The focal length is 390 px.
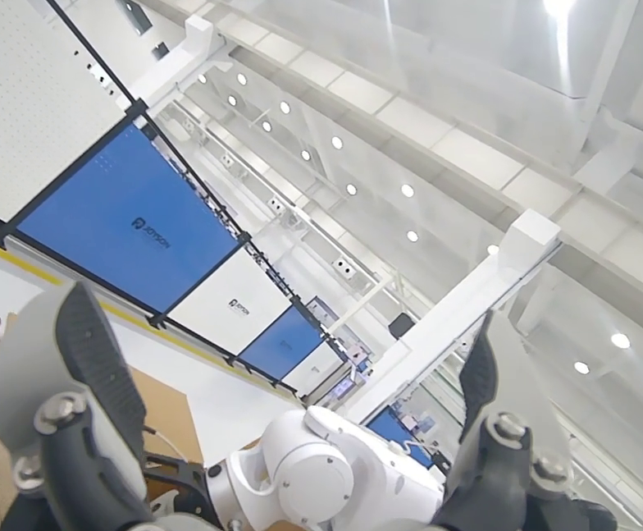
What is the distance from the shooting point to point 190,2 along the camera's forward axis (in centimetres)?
790.8

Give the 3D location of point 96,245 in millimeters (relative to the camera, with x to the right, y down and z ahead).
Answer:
(-1490, -138, 2490)

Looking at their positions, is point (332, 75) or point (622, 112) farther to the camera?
point (332, 75)

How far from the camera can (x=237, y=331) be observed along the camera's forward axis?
4.133m

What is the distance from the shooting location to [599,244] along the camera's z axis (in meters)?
5.154

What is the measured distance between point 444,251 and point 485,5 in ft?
13.187

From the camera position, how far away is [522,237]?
5.519 meters

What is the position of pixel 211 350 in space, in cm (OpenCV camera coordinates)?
(-117.1, 91.1, 408.1)

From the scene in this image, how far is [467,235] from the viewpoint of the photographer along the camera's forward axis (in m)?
7.024

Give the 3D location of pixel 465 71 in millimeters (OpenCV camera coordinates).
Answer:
(1978, -2675, 5702)

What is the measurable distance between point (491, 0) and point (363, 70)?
7.907 ft

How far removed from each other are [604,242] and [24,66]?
6.047 m

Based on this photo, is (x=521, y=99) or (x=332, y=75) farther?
(x=332, y=75)

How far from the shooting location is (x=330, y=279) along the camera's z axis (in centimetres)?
795.9

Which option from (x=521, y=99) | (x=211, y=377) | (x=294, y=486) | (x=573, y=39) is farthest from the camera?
(x=521, y=99)

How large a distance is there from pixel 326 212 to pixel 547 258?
4189 mm

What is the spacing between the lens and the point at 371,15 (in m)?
6.031

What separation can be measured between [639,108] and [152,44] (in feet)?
28.493

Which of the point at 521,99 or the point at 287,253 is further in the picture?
the point at 287,253

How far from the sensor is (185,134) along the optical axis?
27.418ft

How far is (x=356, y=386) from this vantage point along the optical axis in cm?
657.6

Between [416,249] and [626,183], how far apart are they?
364.4 cm

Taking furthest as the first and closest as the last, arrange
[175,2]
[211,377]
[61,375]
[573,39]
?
[175,2], [573,39], [211,377], [61,375]
